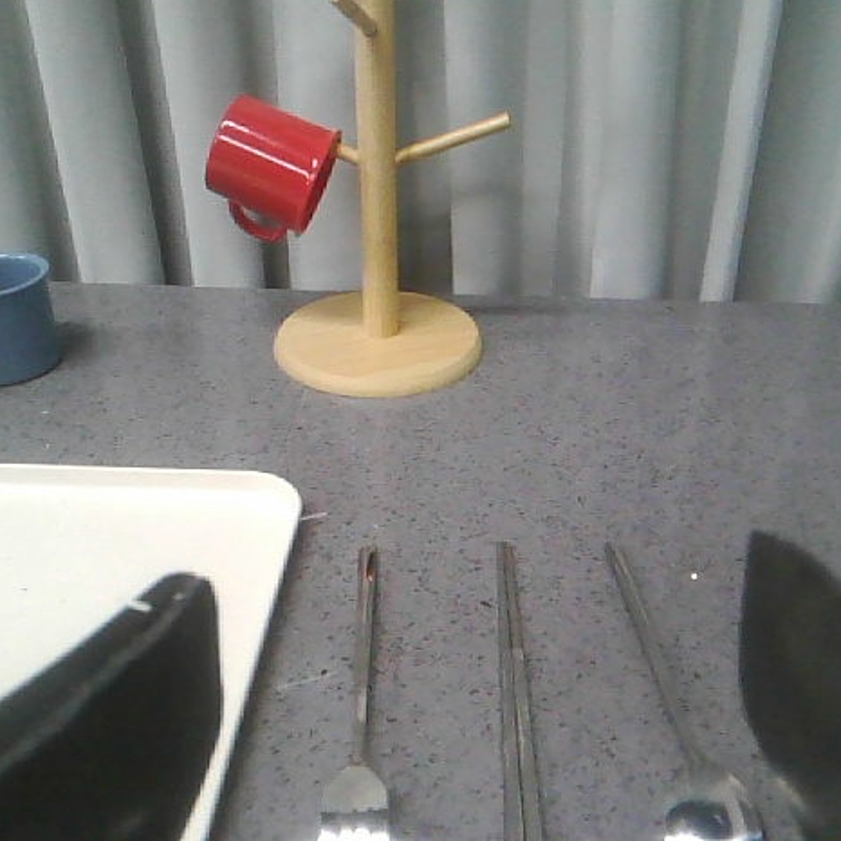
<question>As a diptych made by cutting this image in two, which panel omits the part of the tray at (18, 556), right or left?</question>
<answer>Right</answer>
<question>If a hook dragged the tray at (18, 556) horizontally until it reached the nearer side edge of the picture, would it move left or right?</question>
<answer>Left</answer>
